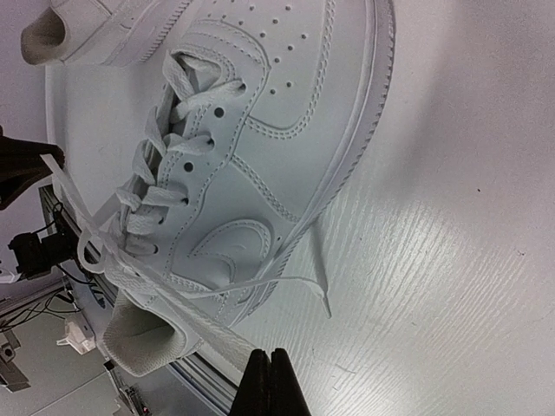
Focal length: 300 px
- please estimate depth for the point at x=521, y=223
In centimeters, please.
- Somewhere near 11.0 centimeters.
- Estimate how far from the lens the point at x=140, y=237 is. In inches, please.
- Roughly 4.7 inches.
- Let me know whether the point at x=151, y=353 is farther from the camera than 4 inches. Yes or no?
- yes
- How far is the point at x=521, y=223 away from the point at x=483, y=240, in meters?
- approx 0.023 meters
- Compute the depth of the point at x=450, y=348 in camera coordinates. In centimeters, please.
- Somewhere near 14.9 centimeters.
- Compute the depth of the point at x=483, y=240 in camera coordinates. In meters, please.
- It's roughly 0.125 meters from the lens.
